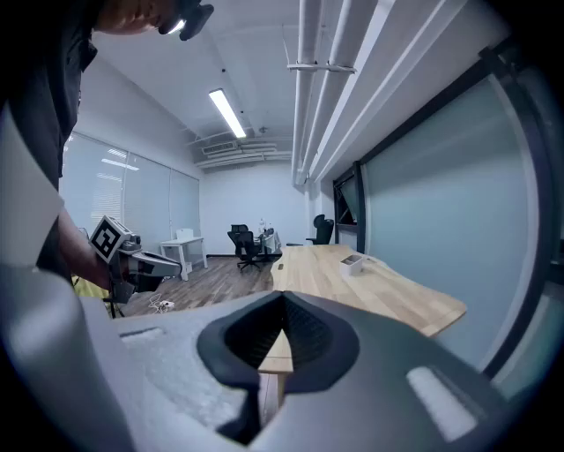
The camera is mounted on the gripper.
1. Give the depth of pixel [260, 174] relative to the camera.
376.4 cm.
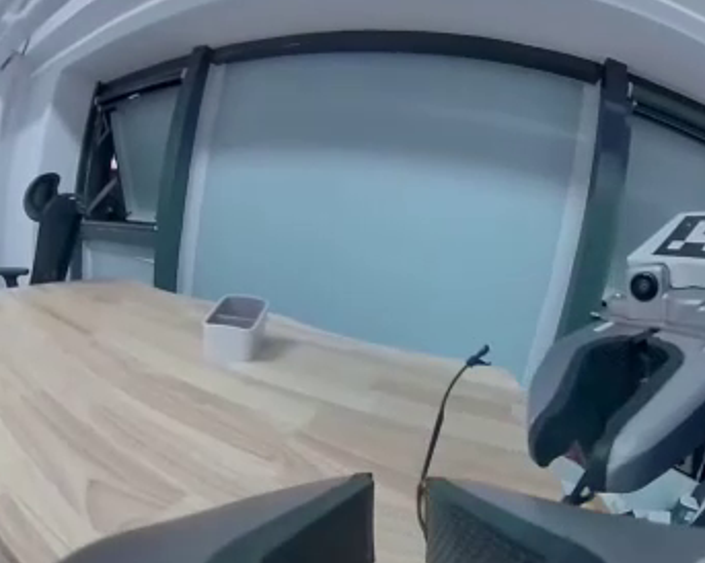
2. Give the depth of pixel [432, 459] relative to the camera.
31.9 cm.
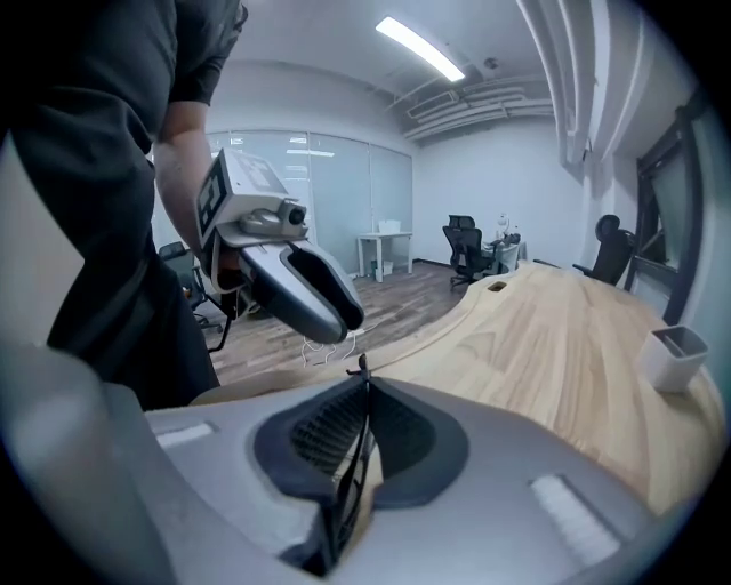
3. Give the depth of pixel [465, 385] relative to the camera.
16.8 cm.
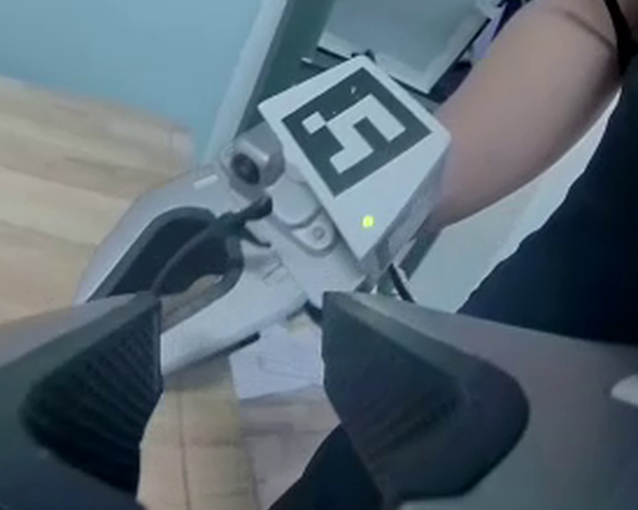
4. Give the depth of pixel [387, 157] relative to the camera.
14.6 cm.
